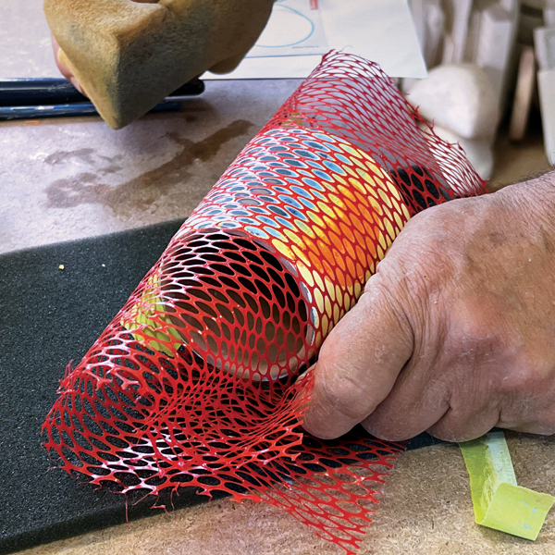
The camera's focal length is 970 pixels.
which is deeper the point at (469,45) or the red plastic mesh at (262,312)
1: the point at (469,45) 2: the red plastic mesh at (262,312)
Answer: 1
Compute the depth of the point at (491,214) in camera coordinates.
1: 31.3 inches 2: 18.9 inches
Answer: 2
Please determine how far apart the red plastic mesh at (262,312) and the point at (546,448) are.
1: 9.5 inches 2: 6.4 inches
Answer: 2
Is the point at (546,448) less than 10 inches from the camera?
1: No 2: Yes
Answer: 1
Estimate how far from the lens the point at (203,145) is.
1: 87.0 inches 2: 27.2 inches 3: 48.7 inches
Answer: 2
